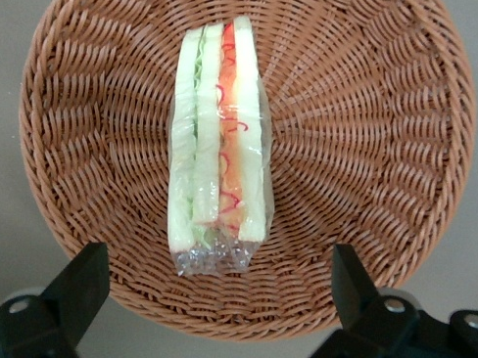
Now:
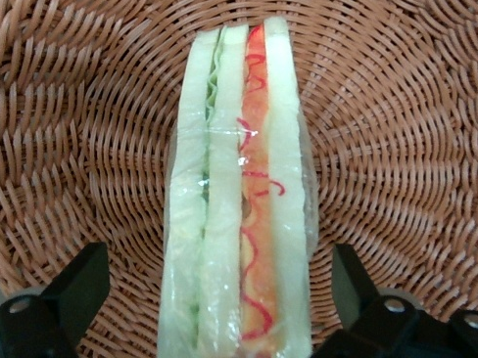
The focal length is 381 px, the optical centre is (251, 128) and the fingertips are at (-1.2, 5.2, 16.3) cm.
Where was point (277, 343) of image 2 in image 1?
[242, 214]
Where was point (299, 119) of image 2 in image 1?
[258, 83]
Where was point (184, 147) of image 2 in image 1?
[180, 105]
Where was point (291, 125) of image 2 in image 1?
[252, 87]
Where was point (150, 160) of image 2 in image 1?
[155, 130]
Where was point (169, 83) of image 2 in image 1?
[168, 70]
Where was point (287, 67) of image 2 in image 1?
[250, 50]
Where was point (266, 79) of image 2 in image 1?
[235, 58]
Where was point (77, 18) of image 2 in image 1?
[100, 24]
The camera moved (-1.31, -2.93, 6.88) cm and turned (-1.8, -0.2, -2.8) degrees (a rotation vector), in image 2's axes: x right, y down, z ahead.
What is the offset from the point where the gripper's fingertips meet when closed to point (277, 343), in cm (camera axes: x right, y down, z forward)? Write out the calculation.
Same point in image 1: (242, 214)
Lens distortion: small
With the camera's turn undone = (242, 214) rotated by (1.8, 0.2, 2.8) degrees = (240, 201)
Shift in y = 201 - 343 = -142 px
Pixels from centre = 201 - 128 = 73 px
Depth = (focal length * move down - pixels from centre * move ahead) / shift = (381 * (-2.93) - 73 * 6.88) / (-142) = (-1116.33 - 502.24) / (-142) = -1618.57 / (-142) = 11.4 cm
Right of the camera = (x - centre x) * depth / focal length = (277 - 251) * 11.4 / 381 = 0.8 cm
Down from the camera = (y - centre y) * depth / focal length = (343 - 128) * 11.4 / 381 = 6.4 cm
Offset = (right, down, depth) - fingertips = (0.8, 6.4, 11.4) - (-1.2, 5.2, 16.3) = (2.0, 1.2, -4.9) cm
Between the fingers? no
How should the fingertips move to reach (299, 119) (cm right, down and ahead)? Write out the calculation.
Same point in image 1: (258, 83)
Lens distortion: small
With the camera's turn undone = (258, 83) rotated by (1.8, 0.2, 2.8) degrees = (262, 71)
Shift in y = 71 - 119 = -48 px
Pixels from centre = 71 - 128 = -57 px
Depth = (focal length * move down - pixels from centre * move ahead) / shift = (381 * (-2.93) - (-57) * 6.88) / (-48) = (-1116.33 - (-392.16)) / (-48) = -724.17 / (-48) = 15.1 cm
Right of the camera = (x - centre x) * depth / focal length = (299 - 251) * 15.1 / 381 = 1.9 cm
Down from the camera = (y - centre y) * depth / focal length = (119 - 128) * 15.1 / 381 = -0.4 cm
Offset = (right, down, depth) - fingertips = (1.9, -0.4, 15.1) - (-1.2, 5.2, 16.3) = (3.1, -5.6, -1.2) cm
Between the fingers? no
